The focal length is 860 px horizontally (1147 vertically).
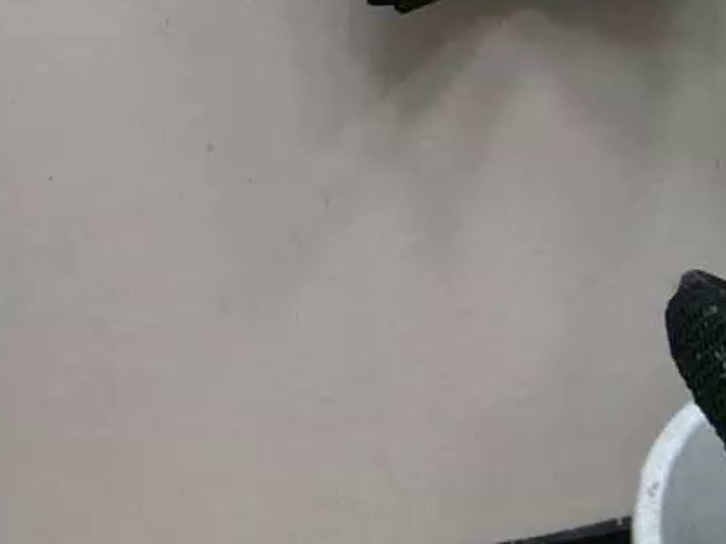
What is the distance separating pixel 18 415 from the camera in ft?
1.973

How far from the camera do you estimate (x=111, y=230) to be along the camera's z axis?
0.576m

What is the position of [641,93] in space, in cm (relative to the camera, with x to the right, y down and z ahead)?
(19.1, -9.4, 61.8)

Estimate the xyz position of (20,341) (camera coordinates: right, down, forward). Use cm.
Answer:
(-24.6, 3.8, 58.6)

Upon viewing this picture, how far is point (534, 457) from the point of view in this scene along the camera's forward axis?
2.261 ft

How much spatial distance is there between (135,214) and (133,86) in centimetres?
6.8

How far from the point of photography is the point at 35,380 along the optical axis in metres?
0.596

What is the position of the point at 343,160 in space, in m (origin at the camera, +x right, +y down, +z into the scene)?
(-0.015, -0.058, 0.594)

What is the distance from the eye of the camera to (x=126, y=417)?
0.618 metres

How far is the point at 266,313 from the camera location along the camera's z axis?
0.616 metres

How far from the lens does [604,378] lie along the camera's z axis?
67.9cm

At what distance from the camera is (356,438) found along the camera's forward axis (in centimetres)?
65.7

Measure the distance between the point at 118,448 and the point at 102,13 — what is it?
0.243 metres

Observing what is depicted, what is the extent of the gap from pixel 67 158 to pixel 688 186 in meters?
0.441

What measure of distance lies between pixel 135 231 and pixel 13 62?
0.119 m

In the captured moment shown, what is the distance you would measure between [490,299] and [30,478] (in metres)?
0.357

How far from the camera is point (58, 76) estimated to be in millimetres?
540

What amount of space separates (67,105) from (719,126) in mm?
457
